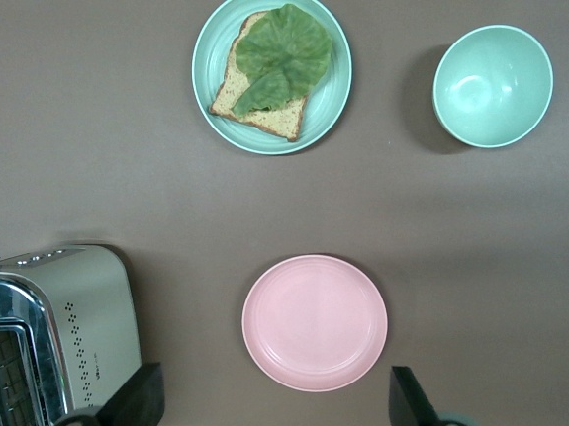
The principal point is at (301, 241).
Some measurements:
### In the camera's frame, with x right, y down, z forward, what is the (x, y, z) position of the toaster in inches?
(-9.7, 3.8, 15.2)

